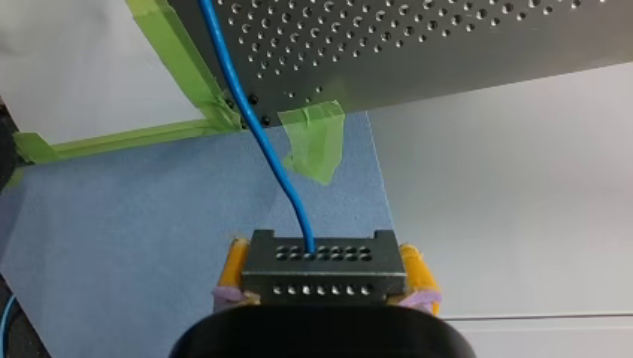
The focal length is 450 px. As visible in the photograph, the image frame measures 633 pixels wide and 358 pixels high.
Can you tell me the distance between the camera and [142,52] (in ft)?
1.484

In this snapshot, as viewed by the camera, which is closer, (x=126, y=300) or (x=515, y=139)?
(x=515, y=139)

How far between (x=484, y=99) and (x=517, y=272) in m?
0.290

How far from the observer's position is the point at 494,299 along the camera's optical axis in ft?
2.429

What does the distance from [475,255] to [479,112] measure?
23.3 cm

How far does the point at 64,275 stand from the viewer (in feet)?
2.463

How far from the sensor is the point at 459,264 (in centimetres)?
72.4

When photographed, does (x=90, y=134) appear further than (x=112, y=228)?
No

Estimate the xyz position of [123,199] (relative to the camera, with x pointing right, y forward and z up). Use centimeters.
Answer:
(-29.9, 69.1, -1.2)

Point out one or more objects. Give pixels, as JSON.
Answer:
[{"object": "black connector", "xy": [320, 270]}]

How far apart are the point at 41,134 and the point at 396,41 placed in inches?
18.50

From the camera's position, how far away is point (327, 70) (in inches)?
17.26

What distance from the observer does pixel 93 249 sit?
73.0 centimetres

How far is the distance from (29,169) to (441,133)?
0.610 meters

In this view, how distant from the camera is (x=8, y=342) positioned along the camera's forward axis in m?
0.749

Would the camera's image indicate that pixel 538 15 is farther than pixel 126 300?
No

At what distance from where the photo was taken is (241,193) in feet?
2.229

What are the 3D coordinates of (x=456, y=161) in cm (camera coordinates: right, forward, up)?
(19.9, 65.0, 4.3)
